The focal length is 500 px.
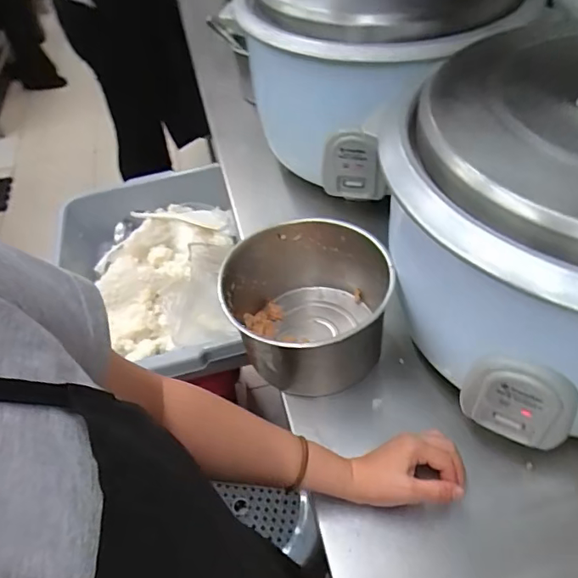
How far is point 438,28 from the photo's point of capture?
622 millimetres

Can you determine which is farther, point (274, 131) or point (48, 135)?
point (48, 135)

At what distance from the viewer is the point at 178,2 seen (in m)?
1.654

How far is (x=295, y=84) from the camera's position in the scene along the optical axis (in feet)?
2.330

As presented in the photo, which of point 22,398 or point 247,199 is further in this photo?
point 247,199

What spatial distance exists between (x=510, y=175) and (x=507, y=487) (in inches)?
12.82

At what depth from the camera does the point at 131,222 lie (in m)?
1.166

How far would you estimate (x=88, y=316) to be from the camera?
33.7 centimetres

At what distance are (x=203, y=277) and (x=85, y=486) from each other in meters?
0.551

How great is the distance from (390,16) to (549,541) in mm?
606

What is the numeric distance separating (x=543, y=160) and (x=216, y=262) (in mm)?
552

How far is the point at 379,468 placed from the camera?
482 mm

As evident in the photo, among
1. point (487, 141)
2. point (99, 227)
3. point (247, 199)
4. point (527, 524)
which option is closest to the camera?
point (487, 141)

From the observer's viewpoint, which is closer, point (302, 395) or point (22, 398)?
point (22, 398)

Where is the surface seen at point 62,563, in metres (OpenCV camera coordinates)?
(-0.084, 0.101, 0.187)

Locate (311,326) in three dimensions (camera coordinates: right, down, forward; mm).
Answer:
(30, 51, 683)

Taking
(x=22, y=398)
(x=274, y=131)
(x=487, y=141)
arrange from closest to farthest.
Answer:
1. (x=22, y=398)
2. (x=487, y=141)
3. (x=274, y=131)

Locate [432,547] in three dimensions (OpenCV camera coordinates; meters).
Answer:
(0.142, 0.255, 0.486)

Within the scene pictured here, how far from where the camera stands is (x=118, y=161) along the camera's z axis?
74.36 inches

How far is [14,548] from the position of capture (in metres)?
0.179

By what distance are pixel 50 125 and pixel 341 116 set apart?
141.6cm

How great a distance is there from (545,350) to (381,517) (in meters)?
0.232

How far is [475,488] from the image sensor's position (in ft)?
1.684
